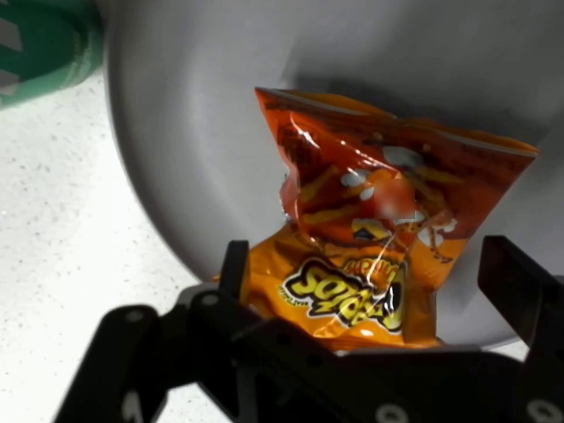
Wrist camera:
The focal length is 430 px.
The vector from the spot at (264, 98) to the glossy orange-red foil bag seen at (369, 235) has a length of three inches.
The vector from the spot at (329, 275) to the spot at (64, 329) has a length of seven inches.
The vector from the spot at (395, 201) to the spot at (561, 176) has a length of four inches.
